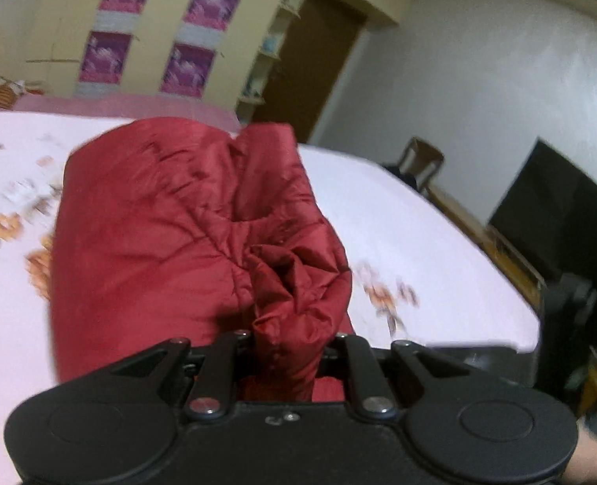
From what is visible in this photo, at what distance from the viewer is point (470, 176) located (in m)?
1.92

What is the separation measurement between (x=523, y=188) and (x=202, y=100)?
249.1cm

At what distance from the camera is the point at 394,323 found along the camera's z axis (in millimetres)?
355

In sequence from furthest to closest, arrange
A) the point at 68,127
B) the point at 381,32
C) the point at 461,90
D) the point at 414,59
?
the point at 381,32
the point at 414,59
the point at 461,90
the point at 68,127

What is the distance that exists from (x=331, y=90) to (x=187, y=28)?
188.5 centimetres

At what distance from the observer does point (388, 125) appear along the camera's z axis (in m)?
2.61

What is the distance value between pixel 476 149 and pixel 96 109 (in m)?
2.54

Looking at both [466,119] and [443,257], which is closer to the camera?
[443,257]

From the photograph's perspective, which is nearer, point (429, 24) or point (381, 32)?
point (429, 24)

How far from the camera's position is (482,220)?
1838 mm

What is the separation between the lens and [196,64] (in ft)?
6.54

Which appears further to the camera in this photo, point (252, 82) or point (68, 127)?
point (252, 82)

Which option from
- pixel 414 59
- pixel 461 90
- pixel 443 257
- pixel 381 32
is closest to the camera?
pixel 443 257

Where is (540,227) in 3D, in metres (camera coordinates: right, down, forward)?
(1.383, -0.100, 1.251)

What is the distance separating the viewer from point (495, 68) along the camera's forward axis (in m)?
1.60

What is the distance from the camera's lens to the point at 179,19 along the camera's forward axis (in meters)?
1.66

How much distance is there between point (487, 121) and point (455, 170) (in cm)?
49.7

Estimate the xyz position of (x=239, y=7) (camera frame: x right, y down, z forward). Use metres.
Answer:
(-0.463, -1.917, 1.779)

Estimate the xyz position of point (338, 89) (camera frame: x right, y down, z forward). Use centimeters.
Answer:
(48.8, -183.9, 315.1)

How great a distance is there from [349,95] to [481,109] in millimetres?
1643

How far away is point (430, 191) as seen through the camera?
1.80 meters

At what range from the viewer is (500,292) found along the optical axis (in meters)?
0.63

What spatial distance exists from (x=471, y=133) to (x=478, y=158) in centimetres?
22.0
